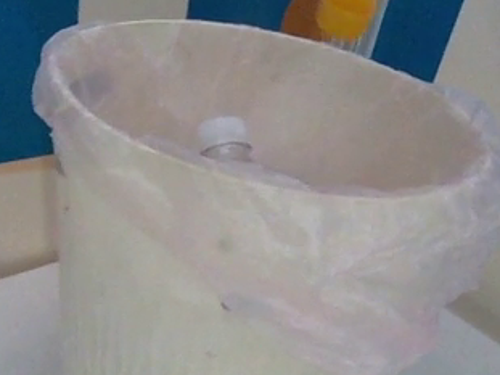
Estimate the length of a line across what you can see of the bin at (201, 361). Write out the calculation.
Real size ≈ 24.9 cm
Opposite edges: (60, 291), (494, 245)
Apparent size = √((494 - 60)² + (291 - 245)²) = 436 px
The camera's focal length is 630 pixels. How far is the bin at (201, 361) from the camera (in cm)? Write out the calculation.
Distance from the camera = focal length × real size / apparent size = 630 × 24.9 / 436 = 36.0 cm
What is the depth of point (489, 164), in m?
0.330
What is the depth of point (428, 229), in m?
0.284
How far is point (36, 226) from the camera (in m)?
0.657
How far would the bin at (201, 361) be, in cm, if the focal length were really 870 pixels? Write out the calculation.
Distance from the camera = focal length × real size / apparent size = 870 × 24.9 / 436 = 49.7 cm
